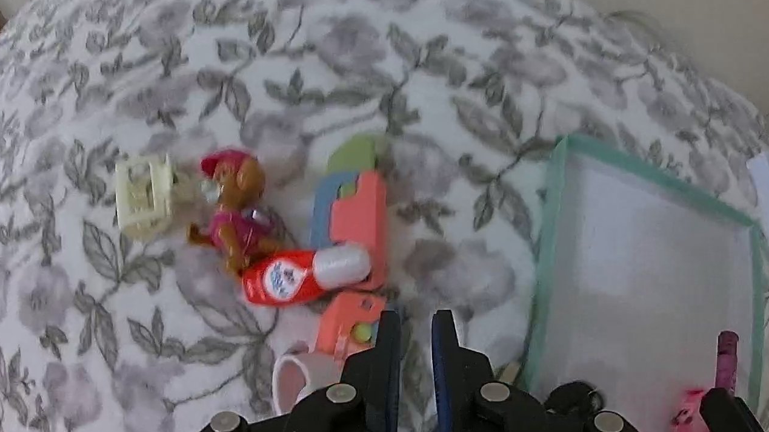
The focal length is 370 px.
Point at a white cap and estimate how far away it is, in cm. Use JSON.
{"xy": [344, 265], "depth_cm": 16.8}
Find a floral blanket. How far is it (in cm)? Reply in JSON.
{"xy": [105, 369], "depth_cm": 16.7}
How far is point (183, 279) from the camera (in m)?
0.197
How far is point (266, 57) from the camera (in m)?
0.260
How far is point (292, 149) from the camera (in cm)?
23.6
